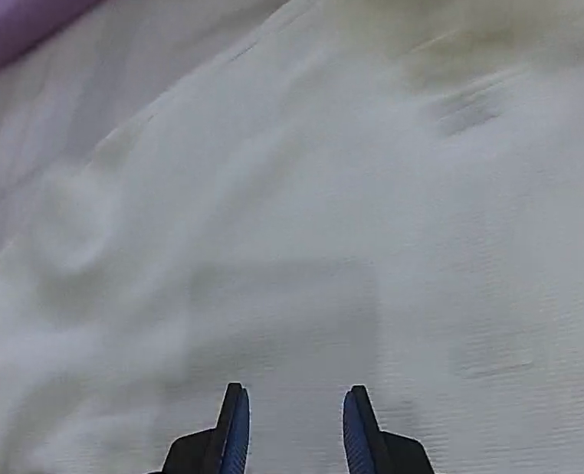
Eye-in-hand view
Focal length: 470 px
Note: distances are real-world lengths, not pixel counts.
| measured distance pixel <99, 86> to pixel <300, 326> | 32.5cm |
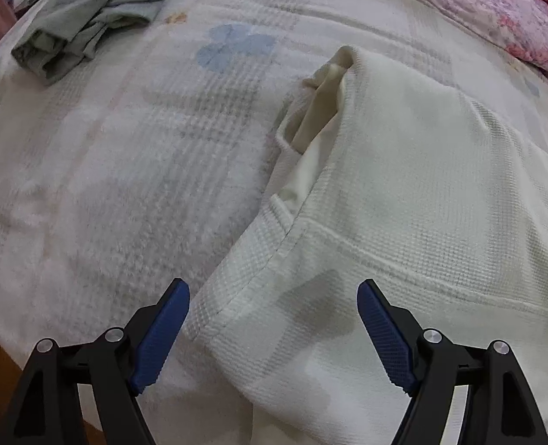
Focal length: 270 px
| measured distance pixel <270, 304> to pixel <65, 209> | 20.2cm |
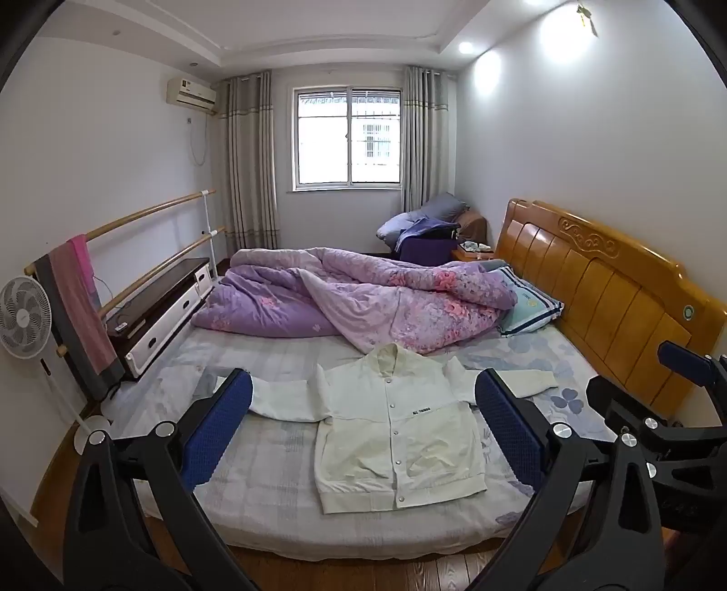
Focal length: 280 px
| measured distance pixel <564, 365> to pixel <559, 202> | 108.3cm |
